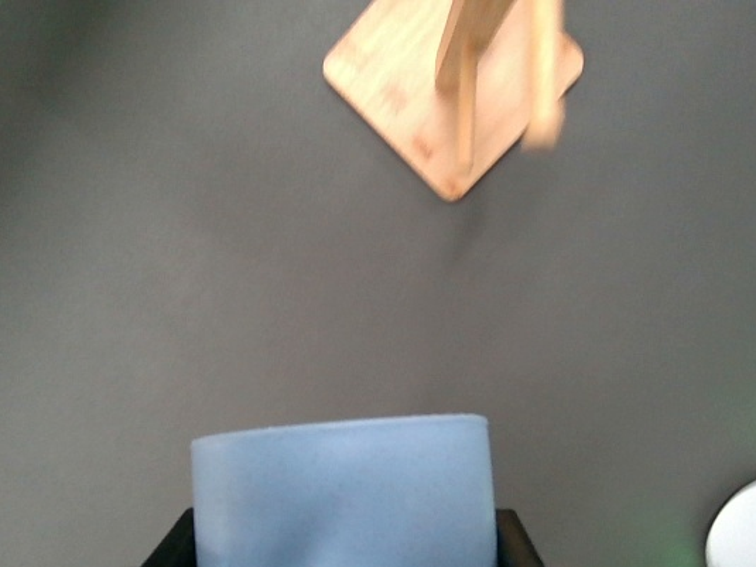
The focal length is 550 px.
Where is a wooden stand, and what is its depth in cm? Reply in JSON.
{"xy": [450, 77], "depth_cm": 42.7}
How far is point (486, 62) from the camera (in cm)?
46.1
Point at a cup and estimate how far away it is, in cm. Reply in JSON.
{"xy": [346, 533], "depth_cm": 10.9}
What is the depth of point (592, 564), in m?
0.574
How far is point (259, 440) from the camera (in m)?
0.113
